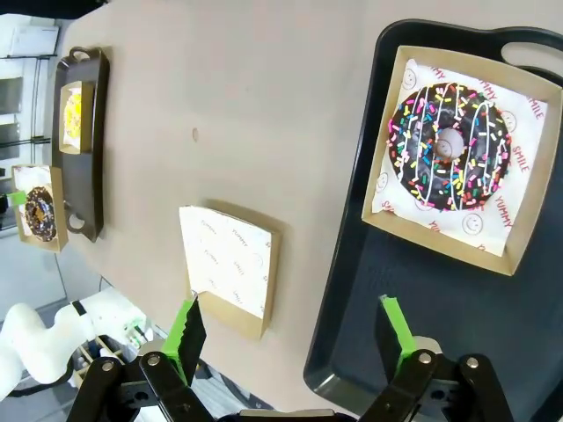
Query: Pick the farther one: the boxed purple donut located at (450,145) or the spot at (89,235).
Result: The spot at (89,235).
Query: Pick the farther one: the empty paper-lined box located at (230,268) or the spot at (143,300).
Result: The spot at (143,300).
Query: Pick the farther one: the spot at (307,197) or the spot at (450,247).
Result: The spot at (307,197).
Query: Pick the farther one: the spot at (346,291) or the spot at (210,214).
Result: The spot at (210,214).
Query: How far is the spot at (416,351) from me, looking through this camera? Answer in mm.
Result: 92 mm.
